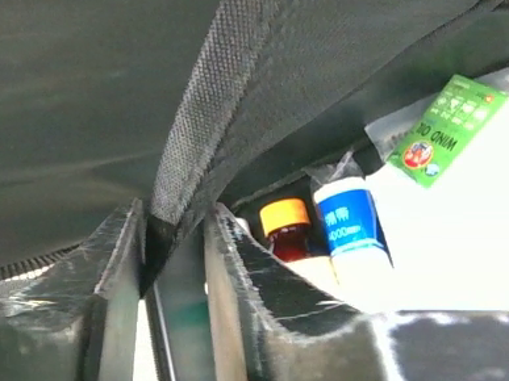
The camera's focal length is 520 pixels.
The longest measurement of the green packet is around 6.0cm.
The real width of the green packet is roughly 2.8cm.
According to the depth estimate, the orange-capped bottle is 31.3cm from the camera.
